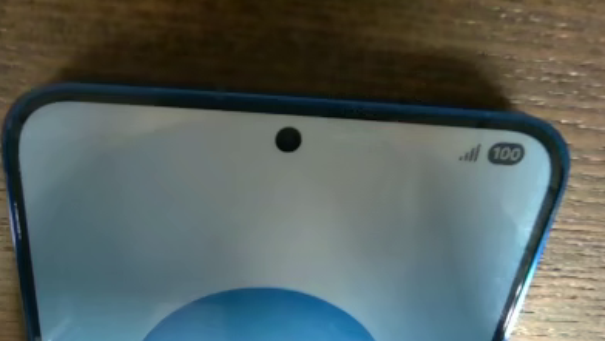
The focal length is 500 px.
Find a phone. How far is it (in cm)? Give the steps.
Pixel: (278, 244)
Endpoints: (23, 297), (522, 297)
Apparent size = 522 - 23 = 499 px
Actual size ≈ 7.7 cm
Distance = focal length * actual size / apparent size = 500 * 7.7 / 499 = 7.7 cm
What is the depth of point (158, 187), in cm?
6.9
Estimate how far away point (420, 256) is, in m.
0.074
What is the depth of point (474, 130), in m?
0.065
